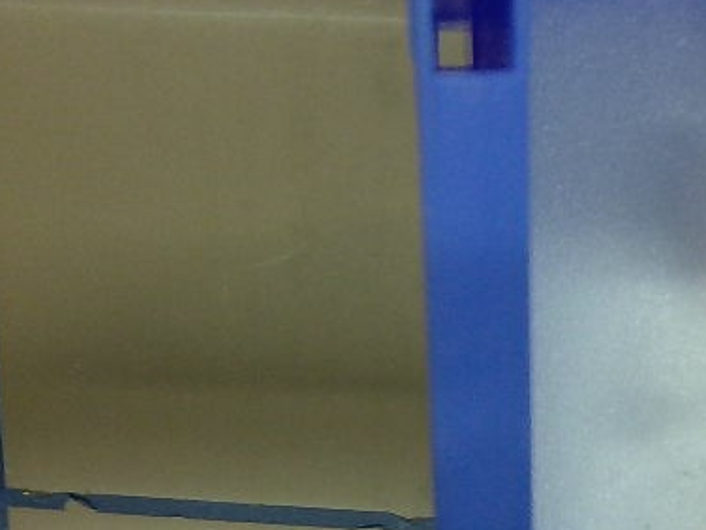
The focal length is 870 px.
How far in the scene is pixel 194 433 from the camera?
0.42m

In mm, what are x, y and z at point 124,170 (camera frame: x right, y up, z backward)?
(-101, 42, -402)

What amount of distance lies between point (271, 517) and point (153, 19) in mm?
235

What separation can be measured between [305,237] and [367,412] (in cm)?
8.7

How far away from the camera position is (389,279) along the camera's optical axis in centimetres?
39.4

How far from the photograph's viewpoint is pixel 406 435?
0.41 metres

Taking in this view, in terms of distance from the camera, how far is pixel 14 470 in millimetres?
439

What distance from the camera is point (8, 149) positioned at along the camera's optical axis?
0.41 metres

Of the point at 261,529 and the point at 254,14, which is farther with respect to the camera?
the point at 261,529

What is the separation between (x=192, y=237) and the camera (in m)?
0.40

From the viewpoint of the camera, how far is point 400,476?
41.1 centimetres

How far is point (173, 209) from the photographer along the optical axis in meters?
0.40

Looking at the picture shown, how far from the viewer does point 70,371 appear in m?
0.42

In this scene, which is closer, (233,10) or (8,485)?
(233,10)

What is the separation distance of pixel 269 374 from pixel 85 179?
0.12 m

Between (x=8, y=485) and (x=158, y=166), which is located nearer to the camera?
(x=158, y=166)

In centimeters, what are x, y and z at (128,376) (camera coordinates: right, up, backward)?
(-10.4, -5.3, -42.1)

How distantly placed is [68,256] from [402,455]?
179 millimetres

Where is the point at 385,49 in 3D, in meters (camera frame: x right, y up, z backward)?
(0.014, 0.092, -0.375)

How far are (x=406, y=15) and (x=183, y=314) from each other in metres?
0.17

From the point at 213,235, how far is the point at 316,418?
97 mm
